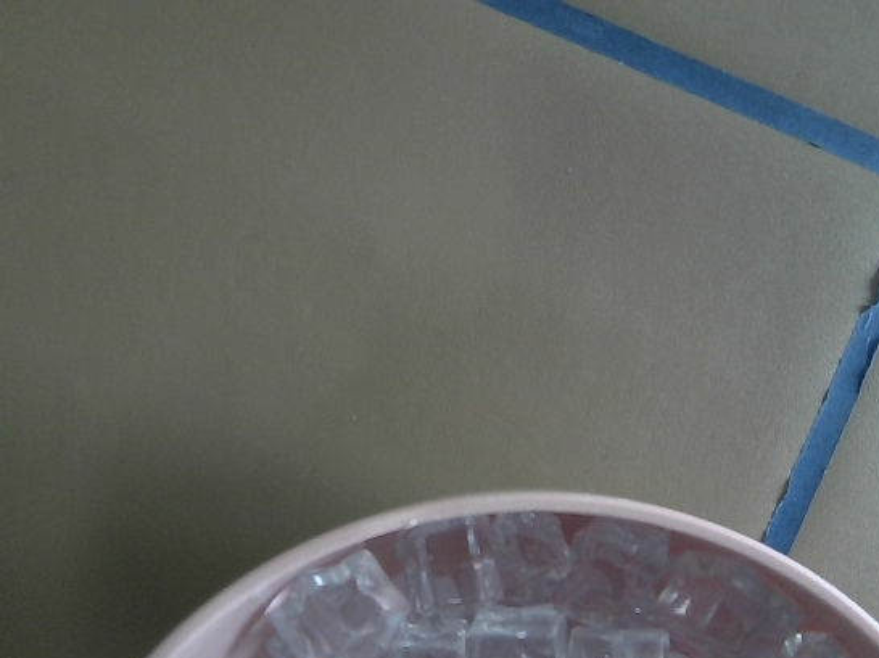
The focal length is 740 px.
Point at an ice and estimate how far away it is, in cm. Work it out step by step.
Location: (512, 644)
Opposite edges: (469, 657), (564, 657)
Apparent size = 564 − 469 = 95 px
Physical size ≈ 2.4 cm
Depth = focal length × physical size / apparent size = 740 × 2.4 / 95 = 18.7 cm
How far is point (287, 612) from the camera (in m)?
0.185
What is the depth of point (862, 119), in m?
0.235
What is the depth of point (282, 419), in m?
0.239
